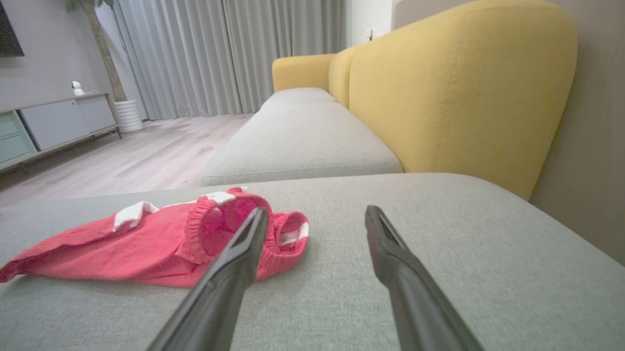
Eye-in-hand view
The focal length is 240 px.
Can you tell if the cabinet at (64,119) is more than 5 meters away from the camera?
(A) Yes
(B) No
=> (B) No
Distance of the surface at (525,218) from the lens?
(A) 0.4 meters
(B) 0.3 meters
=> (B) 0.3 meters
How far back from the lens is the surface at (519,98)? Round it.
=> 0.5 meters
